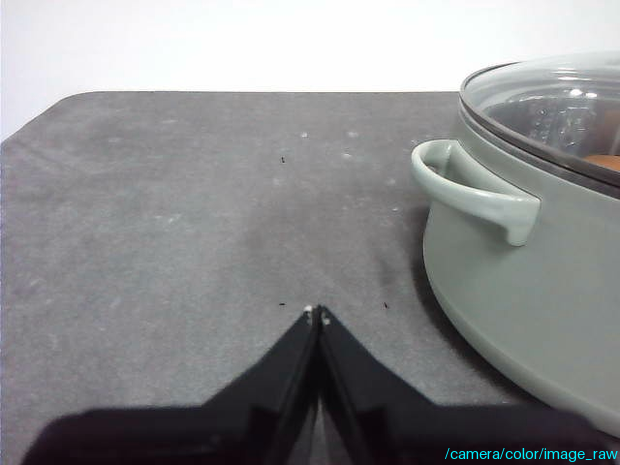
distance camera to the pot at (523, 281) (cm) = 20.8
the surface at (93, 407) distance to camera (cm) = 23.7
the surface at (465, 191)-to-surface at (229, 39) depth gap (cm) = 49.9
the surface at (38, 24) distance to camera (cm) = 66.0
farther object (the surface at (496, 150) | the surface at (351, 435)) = surface at (496, 150)
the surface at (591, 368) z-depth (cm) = 19.4
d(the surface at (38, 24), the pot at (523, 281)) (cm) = 76.4
